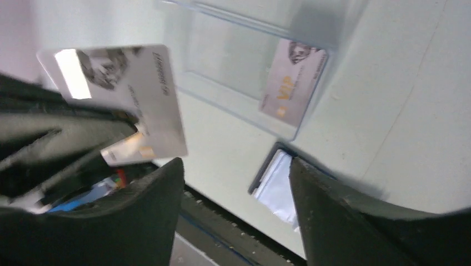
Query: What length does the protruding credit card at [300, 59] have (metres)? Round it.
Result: It comes to about 0.08 m.
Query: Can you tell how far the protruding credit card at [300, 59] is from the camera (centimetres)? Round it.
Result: 24 cm from the camera.
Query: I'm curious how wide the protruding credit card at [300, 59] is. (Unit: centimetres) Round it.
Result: Something like 5 cm.
